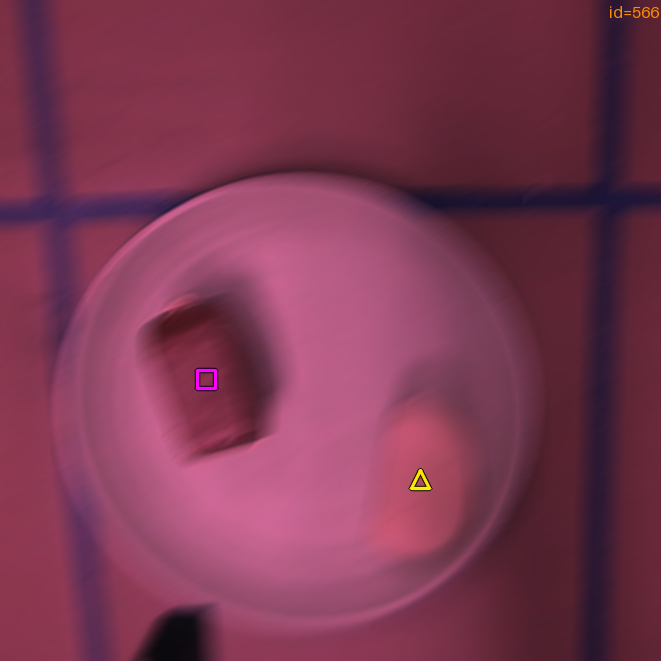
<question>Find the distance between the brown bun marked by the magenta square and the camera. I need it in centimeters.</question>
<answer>34.8 cm</answer>
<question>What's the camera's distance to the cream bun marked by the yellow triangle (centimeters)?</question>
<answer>36.3 cm</answer>
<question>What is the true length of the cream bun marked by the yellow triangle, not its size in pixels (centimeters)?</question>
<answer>6.6 cm</answer>
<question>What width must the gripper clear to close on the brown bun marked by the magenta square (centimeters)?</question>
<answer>4.1 cm</answer>
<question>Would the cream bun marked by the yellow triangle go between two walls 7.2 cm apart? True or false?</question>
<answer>true</answer>
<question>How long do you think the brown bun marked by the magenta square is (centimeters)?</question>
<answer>6.4 cm</answer>
